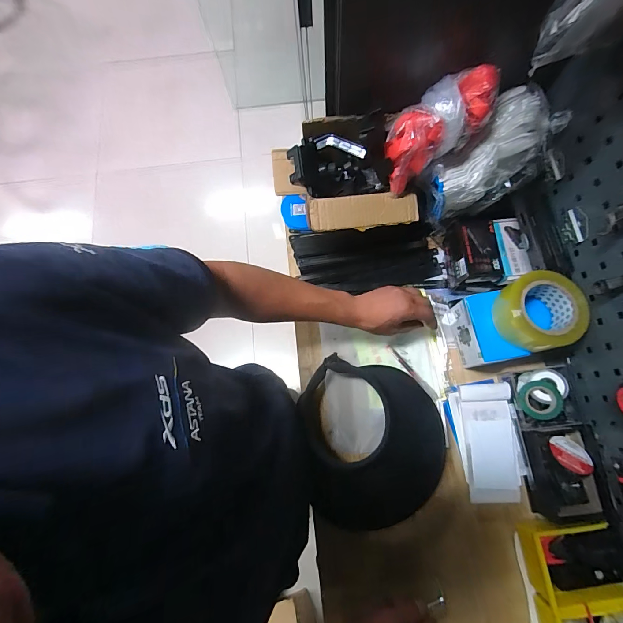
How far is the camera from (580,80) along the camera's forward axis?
460 mm

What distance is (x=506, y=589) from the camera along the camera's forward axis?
1.698ft

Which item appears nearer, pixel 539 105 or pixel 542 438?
pixel 539 105

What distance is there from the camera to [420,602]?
49.9 cm

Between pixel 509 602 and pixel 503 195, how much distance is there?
677 millimetres

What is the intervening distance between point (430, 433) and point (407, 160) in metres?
0.447

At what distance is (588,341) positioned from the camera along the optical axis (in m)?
0.498

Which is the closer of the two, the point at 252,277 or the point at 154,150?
the point at 252,277

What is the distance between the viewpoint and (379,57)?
0.525 m

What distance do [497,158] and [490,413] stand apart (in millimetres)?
423

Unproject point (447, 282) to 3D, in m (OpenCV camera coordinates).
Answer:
(0.280, -0.060, 0.654)

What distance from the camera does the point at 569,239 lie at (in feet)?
1.657

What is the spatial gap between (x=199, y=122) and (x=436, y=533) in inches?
83.06

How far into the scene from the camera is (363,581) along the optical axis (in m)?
0.516

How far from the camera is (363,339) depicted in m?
0.630

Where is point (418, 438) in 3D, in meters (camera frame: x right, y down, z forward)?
(0.187, 0.220, 0.559)

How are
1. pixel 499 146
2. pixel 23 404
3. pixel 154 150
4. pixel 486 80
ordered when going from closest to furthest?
pixel 23 404 → pixel 486 80 → pixel 499 146 → pixel 154 150

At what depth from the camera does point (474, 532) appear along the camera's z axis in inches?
21.31

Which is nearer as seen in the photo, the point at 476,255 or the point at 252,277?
the point at 252,277

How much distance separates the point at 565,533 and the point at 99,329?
66.2 cm

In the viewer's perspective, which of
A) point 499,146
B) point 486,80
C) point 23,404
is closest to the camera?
point 23,404

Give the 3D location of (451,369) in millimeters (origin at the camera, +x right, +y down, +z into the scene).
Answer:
(266, 109, 605)

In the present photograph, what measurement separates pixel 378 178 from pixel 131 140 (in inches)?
70.61
